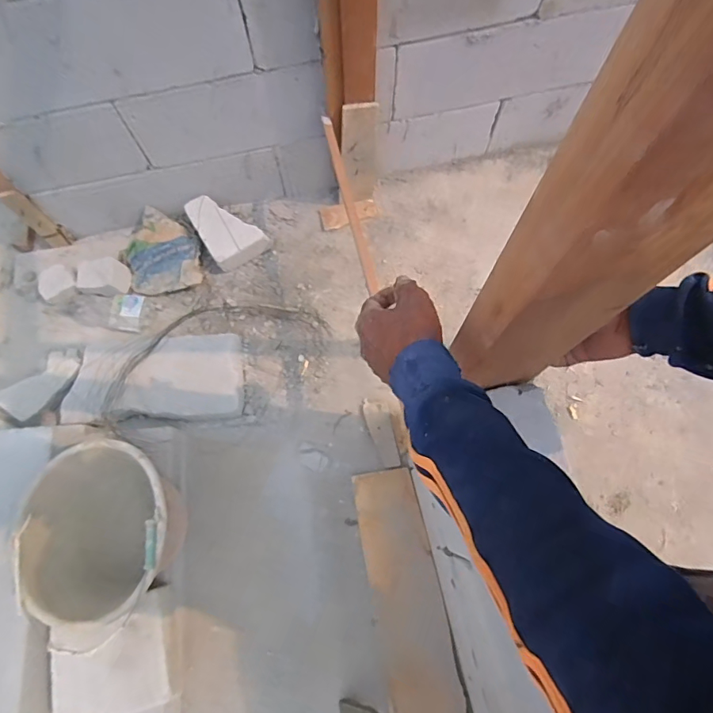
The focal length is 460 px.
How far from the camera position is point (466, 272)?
4.293 ft

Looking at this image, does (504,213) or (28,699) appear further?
(504,213)

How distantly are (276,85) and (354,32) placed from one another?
20.6 centimetres

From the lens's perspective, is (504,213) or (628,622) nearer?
(628,622)

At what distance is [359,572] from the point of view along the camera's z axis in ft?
3.413

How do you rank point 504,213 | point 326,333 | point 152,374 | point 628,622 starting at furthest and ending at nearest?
point 504,213
point 326,333
point 152,374
point 628,622

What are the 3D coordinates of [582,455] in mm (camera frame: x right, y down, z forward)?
(558, 245, 1131)

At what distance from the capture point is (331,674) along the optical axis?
3.215 feet

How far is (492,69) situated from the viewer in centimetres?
112.9

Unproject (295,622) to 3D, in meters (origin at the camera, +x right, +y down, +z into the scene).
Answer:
(-0.132, 0.581, 1.002)

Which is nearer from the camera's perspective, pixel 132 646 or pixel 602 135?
pixel 602 135

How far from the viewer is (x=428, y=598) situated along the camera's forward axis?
1024 mm

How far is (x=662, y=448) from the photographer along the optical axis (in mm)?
1128

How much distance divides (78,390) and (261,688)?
2.585 ft

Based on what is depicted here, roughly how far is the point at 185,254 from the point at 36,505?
70.9 cm

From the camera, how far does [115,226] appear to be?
4.369 ft

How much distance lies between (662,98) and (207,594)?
3.676 ft

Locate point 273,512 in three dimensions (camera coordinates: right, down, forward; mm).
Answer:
(-193, 363, 1070)

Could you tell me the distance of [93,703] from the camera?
817 mm

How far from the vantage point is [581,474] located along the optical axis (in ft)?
3.647

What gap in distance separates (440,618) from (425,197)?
1121mm

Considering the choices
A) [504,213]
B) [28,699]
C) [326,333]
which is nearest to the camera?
[28,699]

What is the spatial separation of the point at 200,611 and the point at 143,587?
280 mm
